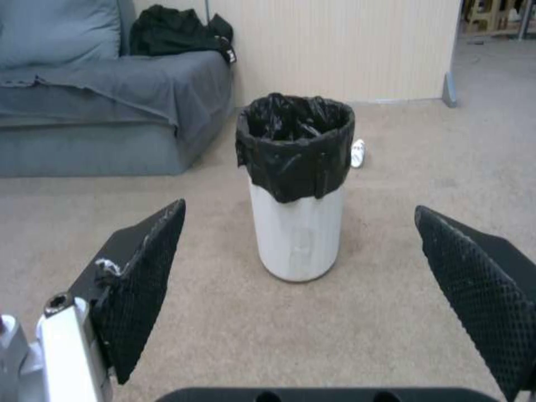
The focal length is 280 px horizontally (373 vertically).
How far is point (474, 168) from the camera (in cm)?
91.4
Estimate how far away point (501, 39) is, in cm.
289.3
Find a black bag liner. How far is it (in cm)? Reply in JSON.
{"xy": [291, 162], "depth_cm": 47.1}
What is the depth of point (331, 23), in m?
1.479
